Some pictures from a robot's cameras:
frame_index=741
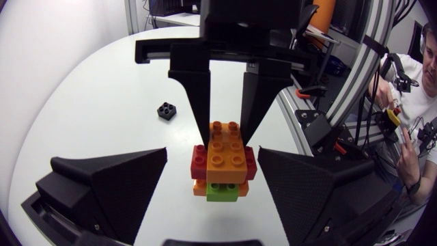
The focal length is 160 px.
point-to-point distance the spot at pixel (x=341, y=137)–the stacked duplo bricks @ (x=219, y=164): 32.0 cm
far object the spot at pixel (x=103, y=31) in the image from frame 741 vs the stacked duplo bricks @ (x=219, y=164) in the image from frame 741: The spot at pixel (x=103, y=31) in the image from frame 741
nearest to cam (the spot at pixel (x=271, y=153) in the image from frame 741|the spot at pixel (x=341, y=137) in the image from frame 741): The spot at pixel (x=271, y=153) in the image from frame 741
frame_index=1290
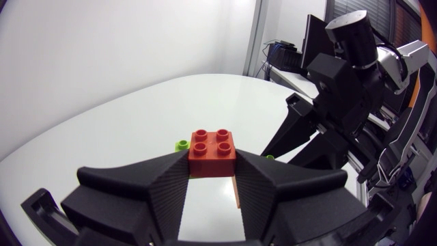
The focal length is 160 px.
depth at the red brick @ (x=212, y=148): 10.6 cm
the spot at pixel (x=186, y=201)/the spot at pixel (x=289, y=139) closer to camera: The spot at pixel (x=289, y=139)
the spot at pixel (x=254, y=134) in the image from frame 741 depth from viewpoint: 31.9 cm
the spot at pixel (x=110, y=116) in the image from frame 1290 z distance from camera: 43.0 cm
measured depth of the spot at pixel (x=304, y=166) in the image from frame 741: 5.5 cm
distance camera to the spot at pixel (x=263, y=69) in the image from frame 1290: 137.8 cm
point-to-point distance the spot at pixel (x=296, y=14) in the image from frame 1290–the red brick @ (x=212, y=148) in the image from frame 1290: 214.6 cm
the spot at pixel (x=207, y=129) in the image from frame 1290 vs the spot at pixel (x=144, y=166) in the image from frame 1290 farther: The spot at pixel (x=207, y=129) in the image from frame 1290
